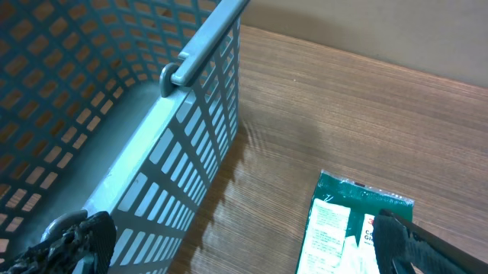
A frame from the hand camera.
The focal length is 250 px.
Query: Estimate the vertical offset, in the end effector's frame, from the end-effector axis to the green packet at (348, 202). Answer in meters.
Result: It's 0.171 m down.
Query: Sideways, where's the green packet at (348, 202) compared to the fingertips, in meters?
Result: I'd say 0.150 m right.
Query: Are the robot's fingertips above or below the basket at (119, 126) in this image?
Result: In the image, the robot's fingertips are below the basket at (119, 126).
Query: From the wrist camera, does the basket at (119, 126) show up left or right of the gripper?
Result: Left for the basket at (119, 126).
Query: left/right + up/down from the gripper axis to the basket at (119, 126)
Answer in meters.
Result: It's 0.223 m left and 0.102 m down in the gripper's frame.
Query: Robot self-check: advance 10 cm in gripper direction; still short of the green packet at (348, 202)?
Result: Yes
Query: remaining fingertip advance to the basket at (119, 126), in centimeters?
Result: Close to 32.9 cm.
